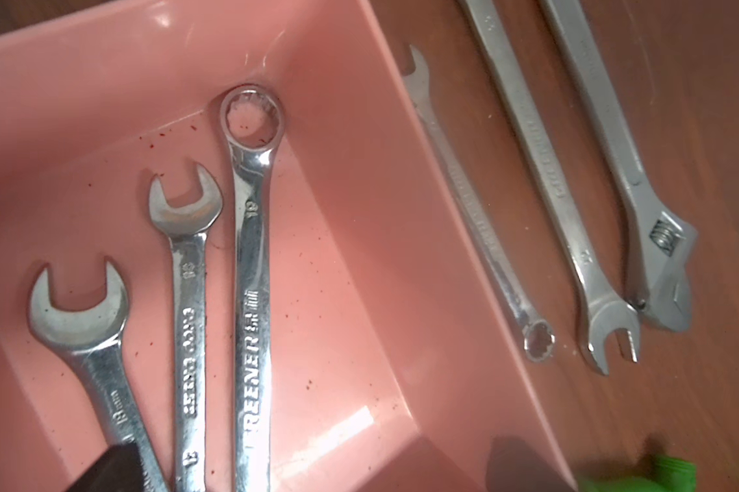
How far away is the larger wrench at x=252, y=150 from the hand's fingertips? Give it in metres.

0.129 m

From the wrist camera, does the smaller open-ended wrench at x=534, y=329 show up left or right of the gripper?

right

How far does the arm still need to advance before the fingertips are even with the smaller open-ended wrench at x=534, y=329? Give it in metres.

0.126 m

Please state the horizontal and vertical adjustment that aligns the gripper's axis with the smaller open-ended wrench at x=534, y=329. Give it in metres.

right by 0.119 m / down by 0.084 m

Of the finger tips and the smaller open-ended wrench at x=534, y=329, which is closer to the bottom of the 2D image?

the finger tips

